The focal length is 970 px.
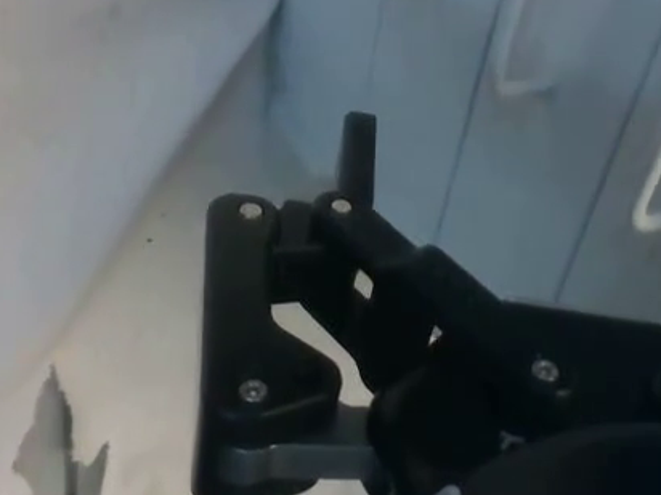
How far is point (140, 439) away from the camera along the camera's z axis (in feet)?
2.251

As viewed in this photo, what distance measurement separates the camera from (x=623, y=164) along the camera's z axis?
0.309 m

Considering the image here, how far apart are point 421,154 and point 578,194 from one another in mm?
104

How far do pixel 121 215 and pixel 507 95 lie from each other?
0.253 metres

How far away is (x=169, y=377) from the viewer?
666 mm

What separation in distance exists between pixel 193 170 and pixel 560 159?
27.7cm

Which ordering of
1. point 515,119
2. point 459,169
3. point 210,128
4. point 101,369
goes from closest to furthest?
point 515,119 → point 459,169 → point 210,128 → point 101,369

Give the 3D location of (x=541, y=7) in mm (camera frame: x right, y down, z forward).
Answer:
(72, -81, 332)

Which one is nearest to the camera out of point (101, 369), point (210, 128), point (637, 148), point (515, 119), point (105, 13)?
point (637, 148)

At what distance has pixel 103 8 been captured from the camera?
483mm

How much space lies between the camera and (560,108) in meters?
0.333

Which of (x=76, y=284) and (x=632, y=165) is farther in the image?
(x=76, y=284)

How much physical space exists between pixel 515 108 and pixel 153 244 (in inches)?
11.54

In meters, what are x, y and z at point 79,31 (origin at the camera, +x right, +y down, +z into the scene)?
(-0.118, -0.102, 0.485)

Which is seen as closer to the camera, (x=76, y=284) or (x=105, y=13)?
(x=105, y=13)

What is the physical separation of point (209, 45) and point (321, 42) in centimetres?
5.9

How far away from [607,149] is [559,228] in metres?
0.041

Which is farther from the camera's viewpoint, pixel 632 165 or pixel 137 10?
pixel 137 10

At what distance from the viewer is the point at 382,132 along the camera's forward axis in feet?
1.478

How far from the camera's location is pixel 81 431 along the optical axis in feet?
2.120

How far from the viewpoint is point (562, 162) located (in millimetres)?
337

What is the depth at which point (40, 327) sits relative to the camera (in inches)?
22.52

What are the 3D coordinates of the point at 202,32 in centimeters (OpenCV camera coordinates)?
(-6.3, -10.7, 50.5)
